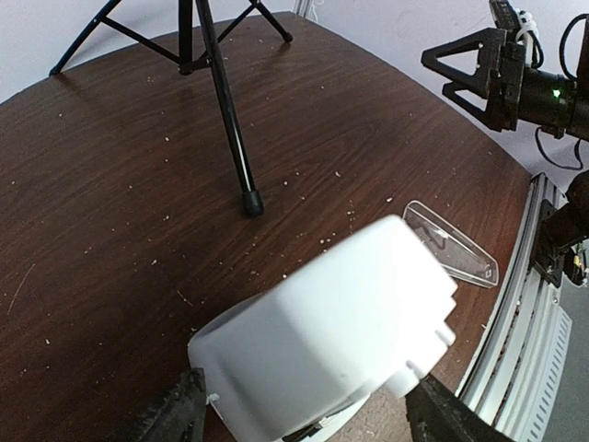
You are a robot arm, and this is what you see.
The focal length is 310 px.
- How big is the sideways gap from the hand to the music stand at (212, 59), and which way?
a) 9 centimetres to the left
b) 9 centimetres to the right
- a
- How should the TCP move vertically in its camera image, up or down, to point straight at the music stand at (212, 59)?
a) down
b) up
- b
